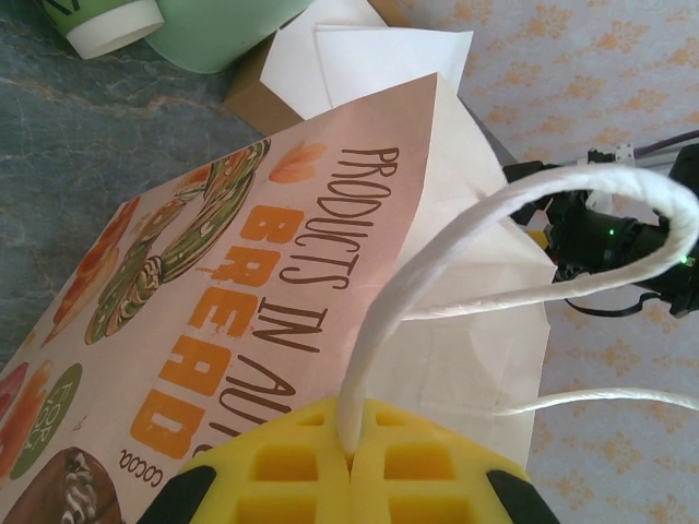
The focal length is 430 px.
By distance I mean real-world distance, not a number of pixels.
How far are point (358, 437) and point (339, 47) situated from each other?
0.427 metres

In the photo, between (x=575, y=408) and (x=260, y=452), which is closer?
(x=260, y=452)

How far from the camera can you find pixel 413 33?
464 mm

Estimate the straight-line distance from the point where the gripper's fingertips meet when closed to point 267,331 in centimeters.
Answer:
3.1

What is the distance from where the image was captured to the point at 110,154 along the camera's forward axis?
0.310 m

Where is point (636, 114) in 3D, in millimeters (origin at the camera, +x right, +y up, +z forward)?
(450, 229, 655)

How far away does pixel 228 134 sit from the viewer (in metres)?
0.380

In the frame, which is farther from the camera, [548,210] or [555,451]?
[555,451]

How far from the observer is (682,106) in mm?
623

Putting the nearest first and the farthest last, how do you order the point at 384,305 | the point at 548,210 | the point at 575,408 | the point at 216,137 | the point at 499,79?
1. the point at 384,305
2. the point at 216,137
3. the point at 548,210
4. the point at 499,79
5. the point at 575,408

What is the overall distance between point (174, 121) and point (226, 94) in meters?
0.059

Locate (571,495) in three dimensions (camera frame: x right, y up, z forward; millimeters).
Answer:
(359, -366, 671)

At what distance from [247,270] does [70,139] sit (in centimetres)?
24.6

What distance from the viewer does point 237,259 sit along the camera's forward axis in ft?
0.431

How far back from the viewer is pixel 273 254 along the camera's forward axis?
0.123 m

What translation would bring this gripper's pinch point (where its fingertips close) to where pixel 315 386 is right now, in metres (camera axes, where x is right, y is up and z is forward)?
(-0.008, 0.007, 0.002)

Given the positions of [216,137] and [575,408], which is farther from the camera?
[575,408]

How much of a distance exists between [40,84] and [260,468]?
32.1cm

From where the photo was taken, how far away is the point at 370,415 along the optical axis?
82 mm

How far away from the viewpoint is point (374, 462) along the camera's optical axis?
66 mm

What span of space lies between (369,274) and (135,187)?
28.0 centimetres

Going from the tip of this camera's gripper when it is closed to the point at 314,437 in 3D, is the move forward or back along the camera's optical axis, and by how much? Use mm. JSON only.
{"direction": "back", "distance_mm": 20}

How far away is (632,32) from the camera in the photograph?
0.521 meters

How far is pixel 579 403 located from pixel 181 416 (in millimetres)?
756

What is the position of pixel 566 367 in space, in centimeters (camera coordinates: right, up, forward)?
(38.1, -17.9, 73.2)

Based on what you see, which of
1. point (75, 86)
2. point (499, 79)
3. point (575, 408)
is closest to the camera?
point (75, 86)

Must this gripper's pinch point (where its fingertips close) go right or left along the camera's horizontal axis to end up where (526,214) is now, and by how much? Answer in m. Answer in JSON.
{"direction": "right", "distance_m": 0.174}
